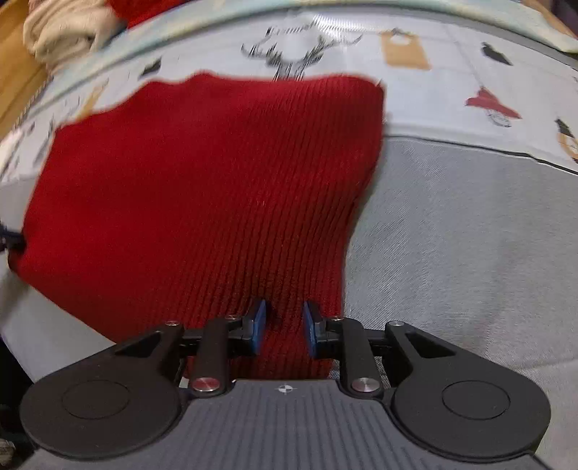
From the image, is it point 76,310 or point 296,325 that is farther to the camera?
point 76,310

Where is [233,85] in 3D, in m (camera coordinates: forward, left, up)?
(0.255, 0.058, 0.170)

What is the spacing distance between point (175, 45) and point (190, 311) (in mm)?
549

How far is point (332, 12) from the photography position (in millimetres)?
339

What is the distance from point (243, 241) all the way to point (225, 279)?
0.079 feet

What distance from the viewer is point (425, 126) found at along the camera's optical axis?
21.5cm

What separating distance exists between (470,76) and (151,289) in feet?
1.321

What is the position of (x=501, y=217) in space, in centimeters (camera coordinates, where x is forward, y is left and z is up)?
(17.0, -17.5, 2.0)

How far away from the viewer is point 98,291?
0.175m

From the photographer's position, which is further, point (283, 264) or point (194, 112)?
point (194, 112)

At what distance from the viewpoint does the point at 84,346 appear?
0.683 ft

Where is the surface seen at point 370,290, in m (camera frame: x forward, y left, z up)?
(0.176, -0.057, -0.033)

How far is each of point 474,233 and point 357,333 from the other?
152 mm

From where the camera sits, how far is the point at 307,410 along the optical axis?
50 mm

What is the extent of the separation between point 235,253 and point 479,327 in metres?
0.173

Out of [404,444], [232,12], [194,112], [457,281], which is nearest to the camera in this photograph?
[404,444]

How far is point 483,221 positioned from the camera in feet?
0.567

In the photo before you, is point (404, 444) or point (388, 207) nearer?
point (404, 444)

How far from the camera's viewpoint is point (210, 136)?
0.718 feet

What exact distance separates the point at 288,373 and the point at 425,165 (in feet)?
0.623

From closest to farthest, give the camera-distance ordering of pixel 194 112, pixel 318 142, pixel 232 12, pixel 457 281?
pixel 457 281 → pixel 318 142 → pixel 194 112 → pixel 232 12

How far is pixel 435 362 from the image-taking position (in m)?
0.061

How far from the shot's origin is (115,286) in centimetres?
17.4
